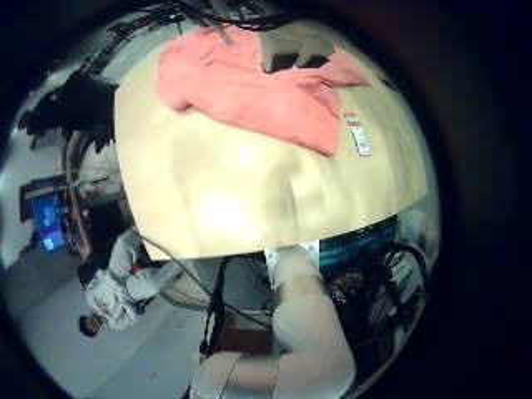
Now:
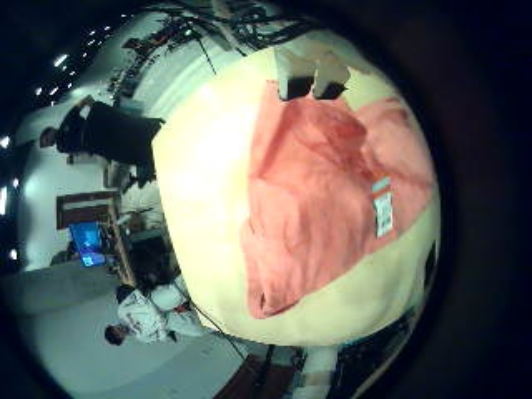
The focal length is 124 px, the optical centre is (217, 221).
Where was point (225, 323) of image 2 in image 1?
[171, 241]
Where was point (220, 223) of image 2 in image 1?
[161, 122]
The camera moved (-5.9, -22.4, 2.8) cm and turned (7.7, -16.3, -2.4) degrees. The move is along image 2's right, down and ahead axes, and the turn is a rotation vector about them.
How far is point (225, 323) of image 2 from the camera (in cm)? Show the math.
In image 1: (171, 241)
Lens distortion: too large to triangulate
Estimated depth ~ 32.3 cm
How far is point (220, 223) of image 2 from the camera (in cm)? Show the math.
In image 1: (161, 122)
Lens distortion: too large to triangulate
Estimated depth ~ 27.7 cm
